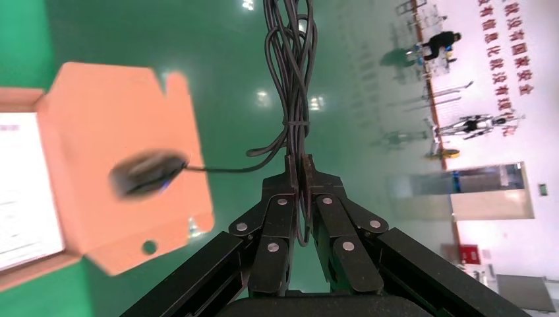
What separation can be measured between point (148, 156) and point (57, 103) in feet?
0.499

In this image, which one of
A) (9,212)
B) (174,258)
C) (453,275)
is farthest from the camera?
(174,258)

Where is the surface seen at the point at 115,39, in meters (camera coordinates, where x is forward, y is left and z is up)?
(0.537, 0.313, 0.230)

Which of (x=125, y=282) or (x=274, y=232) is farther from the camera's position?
(x=125, y=282)

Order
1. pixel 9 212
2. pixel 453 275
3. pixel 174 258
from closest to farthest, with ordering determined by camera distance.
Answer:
pixel 453 275, pixel 9 212, pixel 174 258

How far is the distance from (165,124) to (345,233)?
0.525 meters

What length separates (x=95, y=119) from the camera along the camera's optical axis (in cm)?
45.0

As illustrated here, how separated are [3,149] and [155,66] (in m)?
0.292

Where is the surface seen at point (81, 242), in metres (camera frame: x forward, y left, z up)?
(0.418, 0.293, -0.119)

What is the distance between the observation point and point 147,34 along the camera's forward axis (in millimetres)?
589

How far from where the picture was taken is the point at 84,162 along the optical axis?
0.433 m

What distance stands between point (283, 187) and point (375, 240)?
0.153 feet

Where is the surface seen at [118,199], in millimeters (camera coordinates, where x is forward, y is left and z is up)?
(462, 263, -60)

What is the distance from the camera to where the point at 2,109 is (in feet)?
1.290

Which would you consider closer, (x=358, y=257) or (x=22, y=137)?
(x=358, y=257)

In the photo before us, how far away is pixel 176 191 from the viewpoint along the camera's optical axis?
0.547 m

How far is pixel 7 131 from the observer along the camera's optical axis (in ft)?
1.313

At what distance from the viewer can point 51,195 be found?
42.7cm

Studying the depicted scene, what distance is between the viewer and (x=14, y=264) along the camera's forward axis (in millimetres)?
384

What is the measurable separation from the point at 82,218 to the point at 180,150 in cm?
20.4

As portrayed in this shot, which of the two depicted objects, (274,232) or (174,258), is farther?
(174,258)

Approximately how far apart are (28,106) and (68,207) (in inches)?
6.23

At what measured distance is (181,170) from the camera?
56.3cm
